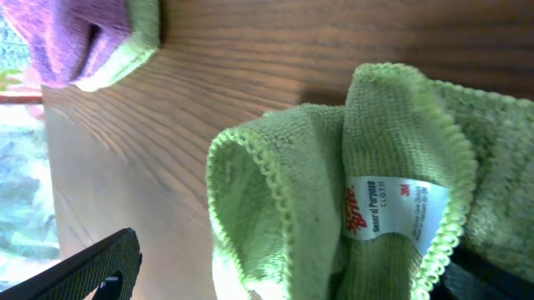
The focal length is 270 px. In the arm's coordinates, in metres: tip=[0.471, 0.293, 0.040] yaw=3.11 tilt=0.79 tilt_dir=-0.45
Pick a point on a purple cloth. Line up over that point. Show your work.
Purple cloth: at (75, 30)
Going straight down, the gripper lands at: (274, 242)
Gap right in the image ≈ -0.176 m
Gap up in the image ≈ 0.105 m
Image right, in the arm's axes = (cos(yaw), sin(yaw)) = (cos(3.11), sin(3.11)) = (-1.000, 0.032)
Image up, in the arm's axes = (-sin(yaw), cos(yaw)) = (-0.032, -1.000)
Move = gap right × image right + gap up × image up = -0.176 × (-1.000, 0.032) + 0.105 × (-0.032, -1.000) = (0.173, -0.111) m
New position = tip + move = (0.471, 0.293) + (0.173, -0.111) = (0.644, 0.182) m
Distance to move = √(0.173² + (-0.111)²) = 0.206 m
Lined up already (within 0.02 m)? 0.206 ≥ 0.02, so no
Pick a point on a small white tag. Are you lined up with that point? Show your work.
Small white tag: at (394, 204)
Going straight down, the gripper lands at: (274, 242)
Gap right in the image ≈ 0.035 m
Gap up in the image ≈ 0.018 m
Image right, in the arm's axes = (cos(yaw), sin(yaw)) = (cos(3.11), sin(3.11)) = (-1.000, 0.032)
Image up, in the arm's axes = (-sin(yaw), cos(yaw)) = (-0.032, -1.000)
Move = gap right × image right + gap up × image up = 0.035 × (-1.000, 0.032) + 0.018 × (-0.032, -1.000) = (-0.036, -0.017) m
New position = tip + move = (0.471, 0.293) + (-0.036, -0.017) = (0.435, 0.276) m
Distance to move = √((-0.036)² + (-0.017)²) = 0.040 m
Lined up (within 0.02 m)? 0.040 ≥ 0.02, so no
